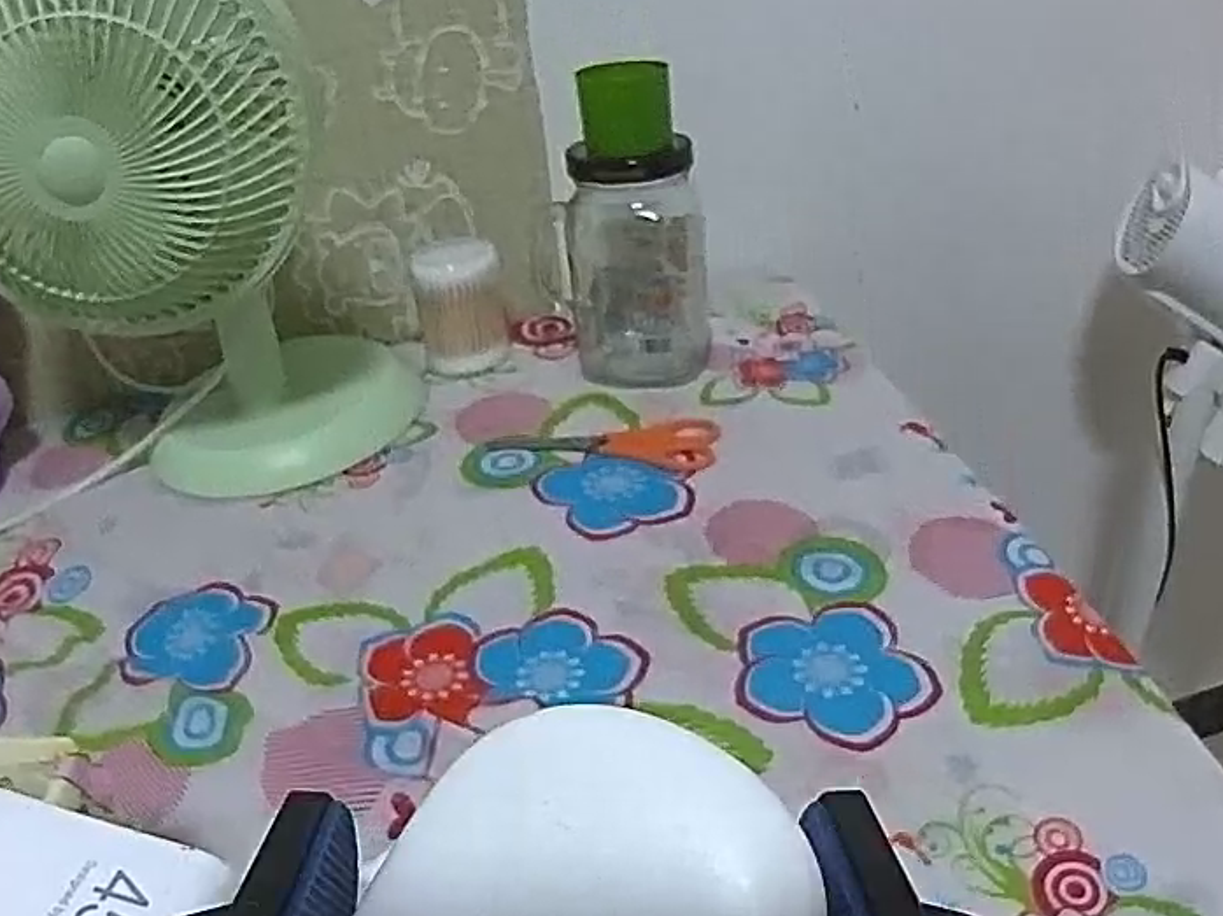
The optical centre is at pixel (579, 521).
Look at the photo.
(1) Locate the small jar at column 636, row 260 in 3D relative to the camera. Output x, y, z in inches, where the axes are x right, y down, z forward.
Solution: (1.4, -6.3, 23.3)
